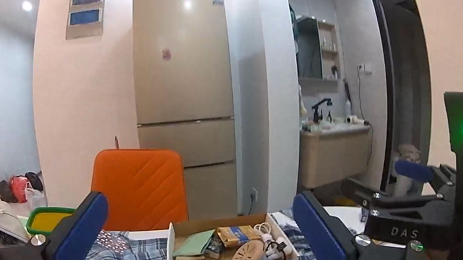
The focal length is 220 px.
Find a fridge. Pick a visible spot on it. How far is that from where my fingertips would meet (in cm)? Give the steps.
Where the fingertips would meet: pixel (200, 186), depth ≈ 13.1 cm
Fridge: pixel (182, 67), depth ≈ 113.0 cm
Ahead = object depth - fingertip depth = 113.0 - 13.1 = 99.9 cm
Right of the fingertips ≈ -10.0 cm
Down from the fingertips ≈ -35.1 cm
Straight-line distance = sqrt(ahead^2 + right^2 + down^2) = sqrt(99.9^2 + (-10.0)^2 + (-35.1)^2) = 106.4 cm
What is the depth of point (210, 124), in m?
1.19
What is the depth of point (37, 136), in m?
1.45
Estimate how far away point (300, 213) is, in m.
0.10
